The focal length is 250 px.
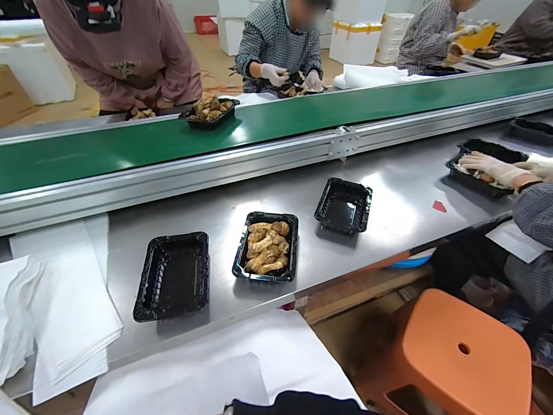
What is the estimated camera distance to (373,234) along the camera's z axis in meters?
0.625

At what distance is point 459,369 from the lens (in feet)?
1.940

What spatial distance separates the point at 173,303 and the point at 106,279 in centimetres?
16.6

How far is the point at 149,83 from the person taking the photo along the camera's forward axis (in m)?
1.158

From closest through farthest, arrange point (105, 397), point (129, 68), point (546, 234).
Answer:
point (105, 397) < point (546, 234) < point (129, 68)

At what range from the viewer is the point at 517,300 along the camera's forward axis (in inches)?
27.18

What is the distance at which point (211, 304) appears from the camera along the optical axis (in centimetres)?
48.5

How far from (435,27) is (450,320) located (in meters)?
1.867

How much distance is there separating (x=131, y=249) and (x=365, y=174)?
73.1cm

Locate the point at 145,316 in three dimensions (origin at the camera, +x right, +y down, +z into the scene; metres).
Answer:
(-0.229, 0.191, 0.433)

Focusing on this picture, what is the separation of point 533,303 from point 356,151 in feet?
1.966

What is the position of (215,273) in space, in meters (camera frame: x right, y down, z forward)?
(-0.134, 0.144, 0.538)

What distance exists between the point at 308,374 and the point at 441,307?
0.451 metres

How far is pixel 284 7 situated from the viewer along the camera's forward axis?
4.030ft

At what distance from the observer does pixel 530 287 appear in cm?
61.2

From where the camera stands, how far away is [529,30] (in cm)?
182.1

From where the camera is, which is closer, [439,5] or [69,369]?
[69,369]

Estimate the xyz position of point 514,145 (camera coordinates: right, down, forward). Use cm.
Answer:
(99.7, -26.0, 103.4)

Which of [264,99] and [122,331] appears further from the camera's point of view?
[264,99]

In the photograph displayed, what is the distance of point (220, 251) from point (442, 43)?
1.946m

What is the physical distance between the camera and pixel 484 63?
1.493m

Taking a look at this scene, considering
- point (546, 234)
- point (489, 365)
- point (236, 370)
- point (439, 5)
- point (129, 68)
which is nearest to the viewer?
point (236, 370)

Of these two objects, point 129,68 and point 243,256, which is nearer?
point 243,256
